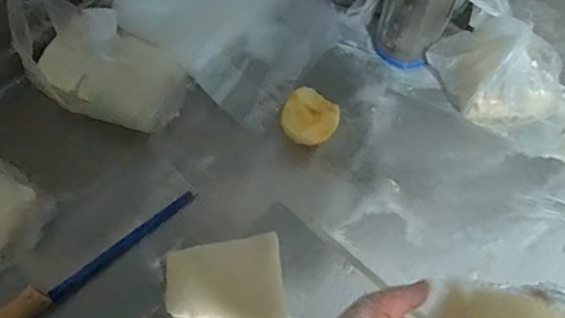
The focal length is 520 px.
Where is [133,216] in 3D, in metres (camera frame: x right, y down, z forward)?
(-0.180, 0.069, 0.612)

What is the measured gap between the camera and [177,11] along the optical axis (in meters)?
0.676

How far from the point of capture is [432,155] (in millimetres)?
668

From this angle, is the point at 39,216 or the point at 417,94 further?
the point at 417,94

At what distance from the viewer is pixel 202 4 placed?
2.294 ft

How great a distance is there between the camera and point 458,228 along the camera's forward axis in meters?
0.611

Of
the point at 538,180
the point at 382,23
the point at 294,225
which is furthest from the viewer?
the point at 382,23

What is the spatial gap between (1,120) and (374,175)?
0.521m

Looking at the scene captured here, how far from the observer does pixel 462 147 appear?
0.674 metres

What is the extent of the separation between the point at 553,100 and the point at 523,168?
0.096m

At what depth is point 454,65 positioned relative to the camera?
68.0 centimetres

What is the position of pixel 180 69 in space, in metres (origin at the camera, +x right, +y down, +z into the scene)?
(-0.134, -0.116, 0.671)

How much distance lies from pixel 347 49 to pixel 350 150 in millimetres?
166

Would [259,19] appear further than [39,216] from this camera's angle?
Yes

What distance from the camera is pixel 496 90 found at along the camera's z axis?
0.646 metres

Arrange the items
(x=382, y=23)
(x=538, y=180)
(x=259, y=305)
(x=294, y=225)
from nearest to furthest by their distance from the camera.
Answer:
(x=259, y=305)
(x=294, y=225)
(x=538, y=180)
(x=382, y=23)

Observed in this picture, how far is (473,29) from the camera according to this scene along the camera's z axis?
68.9 centimetres

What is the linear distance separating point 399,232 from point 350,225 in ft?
0.185

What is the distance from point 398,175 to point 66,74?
1.417 ft

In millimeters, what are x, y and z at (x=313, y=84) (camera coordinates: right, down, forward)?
(40, -100, 708)

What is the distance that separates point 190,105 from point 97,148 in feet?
0.440

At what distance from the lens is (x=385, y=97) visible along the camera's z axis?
2.342 feet

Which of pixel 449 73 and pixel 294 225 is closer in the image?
pixel 294 225
